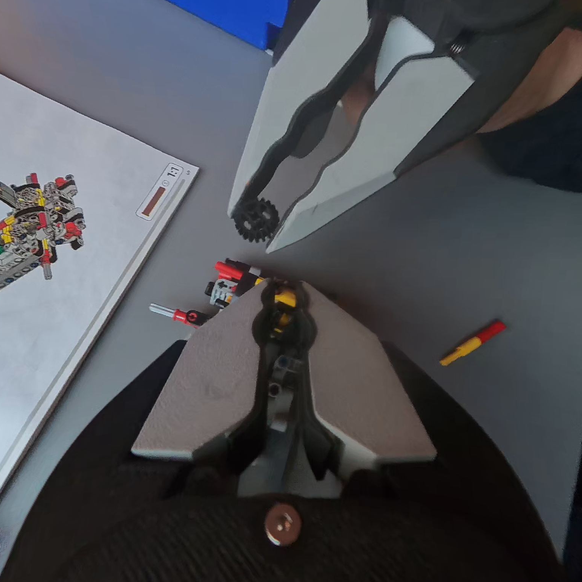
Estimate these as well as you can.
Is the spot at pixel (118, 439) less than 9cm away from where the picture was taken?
Yep.
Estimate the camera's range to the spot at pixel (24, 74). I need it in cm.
~22.8cm.
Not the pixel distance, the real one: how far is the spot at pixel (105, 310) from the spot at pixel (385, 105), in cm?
~18.2cm.
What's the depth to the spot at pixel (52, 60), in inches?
~9.3in.
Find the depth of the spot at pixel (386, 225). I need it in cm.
~23.6cm.
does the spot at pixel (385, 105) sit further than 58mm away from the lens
Yep.
